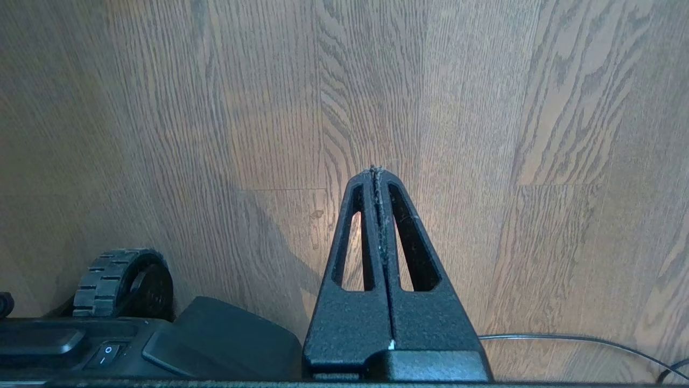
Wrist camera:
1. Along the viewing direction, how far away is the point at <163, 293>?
I'd estimate 20.0 inches.
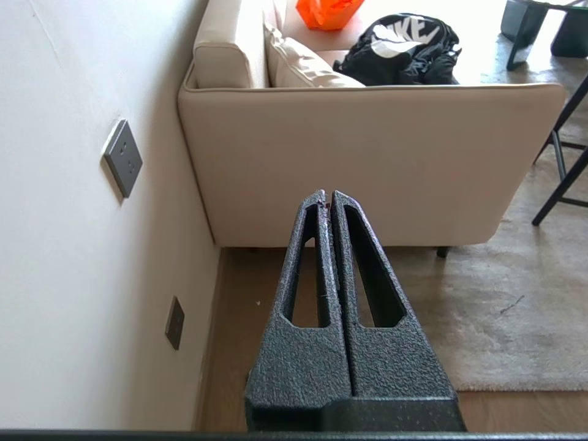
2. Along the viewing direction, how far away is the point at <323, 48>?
I'd estimate 60.0 inches.
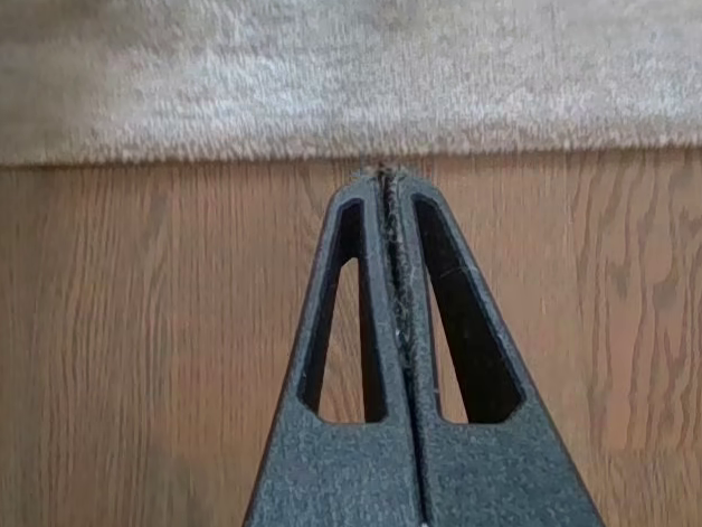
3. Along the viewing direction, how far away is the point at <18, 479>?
I'd estimate 24.8 inches.
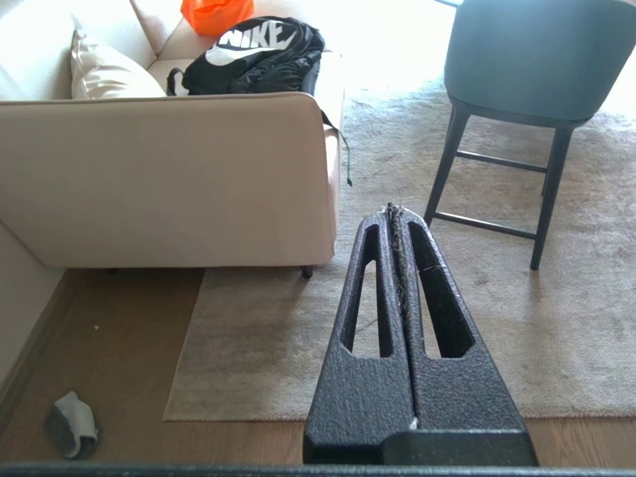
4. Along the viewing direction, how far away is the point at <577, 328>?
I'd estimate 44.9 inches.
